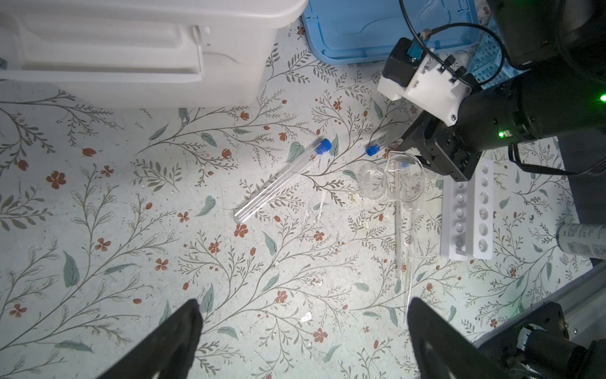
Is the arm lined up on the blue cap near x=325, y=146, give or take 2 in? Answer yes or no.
Yes
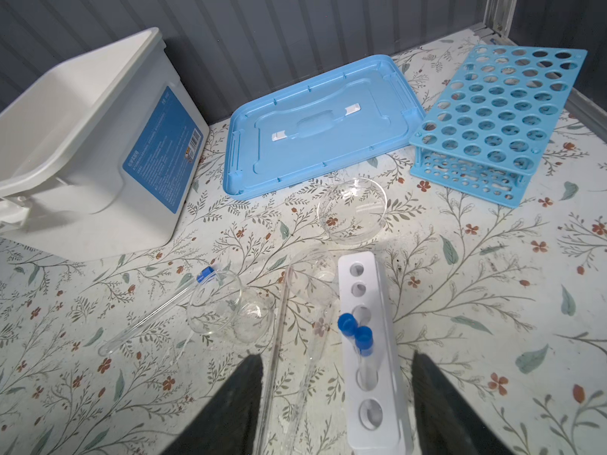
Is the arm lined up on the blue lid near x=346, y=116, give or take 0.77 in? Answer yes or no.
No
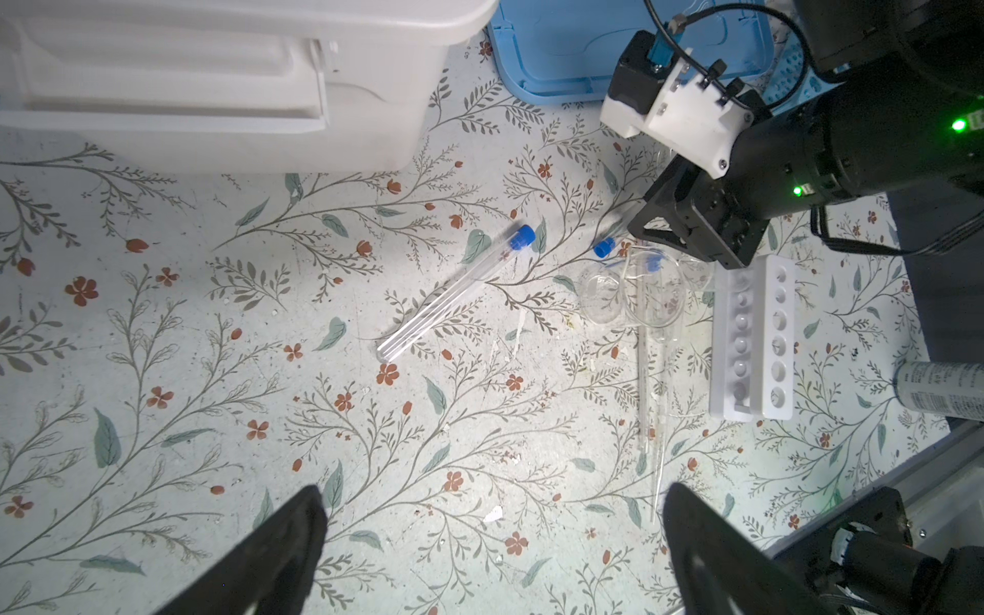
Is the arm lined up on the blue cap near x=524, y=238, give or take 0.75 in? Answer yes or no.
No
